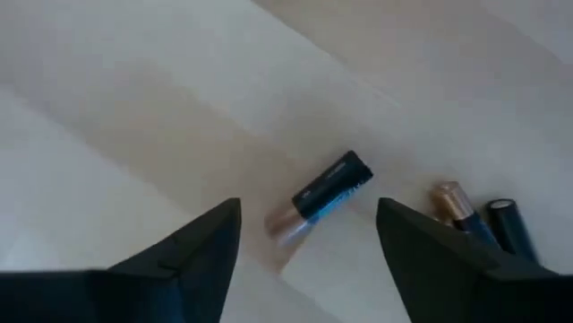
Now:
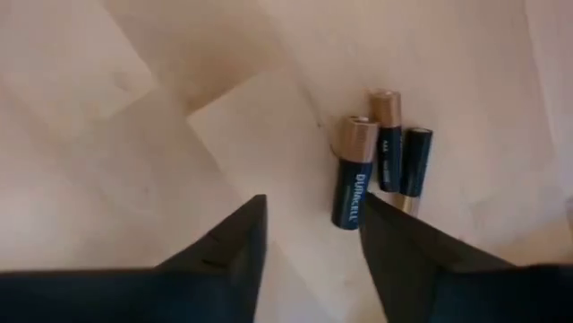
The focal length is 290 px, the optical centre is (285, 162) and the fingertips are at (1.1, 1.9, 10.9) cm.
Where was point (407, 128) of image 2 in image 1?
[484, 206]
